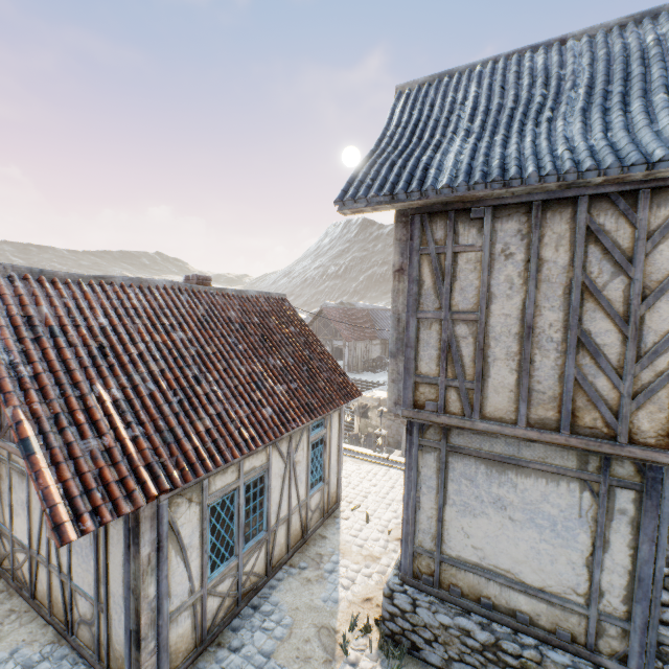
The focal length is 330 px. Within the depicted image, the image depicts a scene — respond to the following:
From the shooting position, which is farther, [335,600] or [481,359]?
[335,600]

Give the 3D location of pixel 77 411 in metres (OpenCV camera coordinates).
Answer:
(-3.42, 1.02, 4.46)

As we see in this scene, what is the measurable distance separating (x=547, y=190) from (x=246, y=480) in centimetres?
625

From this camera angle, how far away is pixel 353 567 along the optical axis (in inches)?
285

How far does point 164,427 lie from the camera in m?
5.20

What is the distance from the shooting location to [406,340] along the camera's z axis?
4.79 metres

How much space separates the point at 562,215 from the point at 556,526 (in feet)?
13.3

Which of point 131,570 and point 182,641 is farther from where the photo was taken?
point 182,641

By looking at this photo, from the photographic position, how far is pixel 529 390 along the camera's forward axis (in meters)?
4.12

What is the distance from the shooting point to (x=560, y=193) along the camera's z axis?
3.84 m

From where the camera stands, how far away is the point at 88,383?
16.0ft

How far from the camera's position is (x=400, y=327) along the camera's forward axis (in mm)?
4895

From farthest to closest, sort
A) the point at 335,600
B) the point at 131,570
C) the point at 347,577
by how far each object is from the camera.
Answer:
the point at 347,577 > the point at 335,600 > the point at 131,570

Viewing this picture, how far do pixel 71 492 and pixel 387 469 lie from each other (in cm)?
981

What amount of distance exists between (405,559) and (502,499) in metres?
2.00

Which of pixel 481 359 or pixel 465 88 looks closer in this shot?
pixel 481 359

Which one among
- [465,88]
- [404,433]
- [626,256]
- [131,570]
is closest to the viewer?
[626,256]

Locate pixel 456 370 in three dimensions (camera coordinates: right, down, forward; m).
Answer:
(1.63, 0.48, 4.48)

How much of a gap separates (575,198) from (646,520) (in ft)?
13.0

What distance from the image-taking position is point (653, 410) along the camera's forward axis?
3.58 meters

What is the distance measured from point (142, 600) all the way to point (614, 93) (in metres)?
9.01

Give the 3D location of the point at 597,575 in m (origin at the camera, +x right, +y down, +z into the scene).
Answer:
(3.40, 3.12, 4.33)

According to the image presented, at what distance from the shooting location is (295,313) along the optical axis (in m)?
11.1
